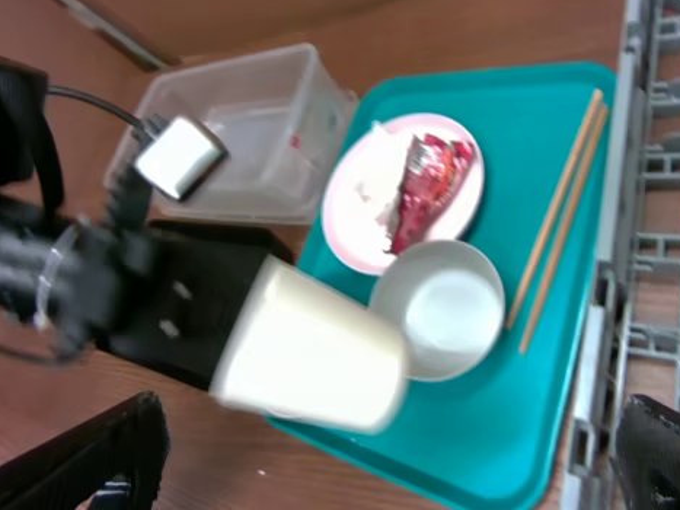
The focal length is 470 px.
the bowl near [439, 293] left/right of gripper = Right
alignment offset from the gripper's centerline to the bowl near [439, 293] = Right: 4.2 centimetres, then down: 15.0 centimetres
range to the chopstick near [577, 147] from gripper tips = 39.3 centimetres
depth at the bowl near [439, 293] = 43.6 centimetres
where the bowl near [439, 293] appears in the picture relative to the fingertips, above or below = Above
